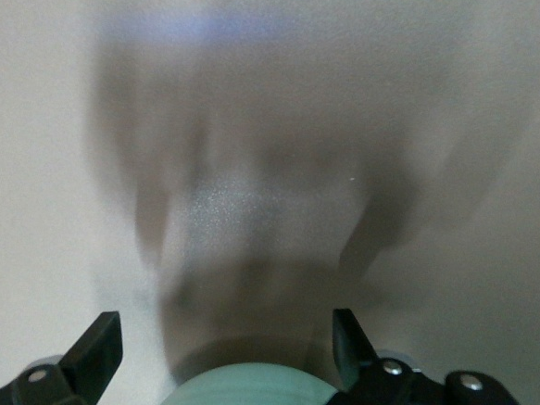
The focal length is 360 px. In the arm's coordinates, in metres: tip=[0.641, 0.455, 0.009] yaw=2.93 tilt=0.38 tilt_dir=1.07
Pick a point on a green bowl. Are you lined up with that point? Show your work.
Green bowl: at (250, 388)
Spot straight below the gripper: (231, 299)
Error right in the image ≈ 0.012 m
Error up in the image ≈ -0.026 m
Image right, in the arm's axes = (cos(yaw), sin(yaw)) = (cos(2.93), sin(2.93)) = (-0.978, 0.210)
Image up, in the arm's axes = (-sin(yaw), cos(yaw)) = (-0.210, -0.978)
Move = error right × image right + error up × image up = 0.012 × (-0.978, 0.210) + (-0.026) × (-0.210, -0.978) = (-0.006, 0.028) m
Goal = tip + move = (0.641, 0.455) + (-0.006, 0.028) = (0.635, 0.483) m
Length of the move = √((-0.006)² + 0.028²) = 0.029 m
Lined up (within 0.02 m)? 0.029 ≥ 0.02, so no
